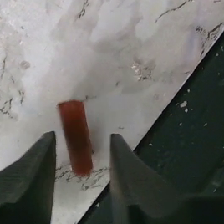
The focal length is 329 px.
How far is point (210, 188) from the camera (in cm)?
18.0
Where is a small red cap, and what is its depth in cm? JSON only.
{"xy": [75, 136], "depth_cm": 16.6}
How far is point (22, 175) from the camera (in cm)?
9.5
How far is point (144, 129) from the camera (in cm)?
16.9
